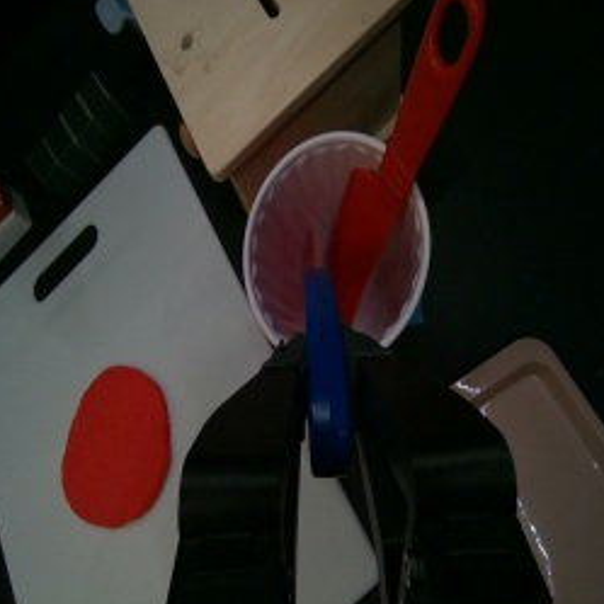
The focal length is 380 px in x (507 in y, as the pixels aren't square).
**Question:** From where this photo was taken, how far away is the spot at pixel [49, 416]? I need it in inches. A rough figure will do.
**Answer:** 15 inches

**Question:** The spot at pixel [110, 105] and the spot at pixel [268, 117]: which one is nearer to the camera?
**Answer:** the spot at pixel [268, 117]

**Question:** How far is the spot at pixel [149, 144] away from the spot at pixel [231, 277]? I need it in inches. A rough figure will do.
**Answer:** 6 inches

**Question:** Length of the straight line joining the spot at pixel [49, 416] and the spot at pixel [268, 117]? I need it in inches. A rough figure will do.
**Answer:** 13 inches

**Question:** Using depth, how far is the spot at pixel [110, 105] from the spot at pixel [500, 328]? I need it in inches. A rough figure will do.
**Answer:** 16 inches

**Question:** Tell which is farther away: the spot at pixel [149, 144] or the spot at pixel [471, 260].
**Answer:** the spot at pixel [149, 144]

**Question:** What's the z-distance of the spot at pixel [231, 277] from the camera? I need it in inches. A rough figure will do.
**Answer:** 14 inches

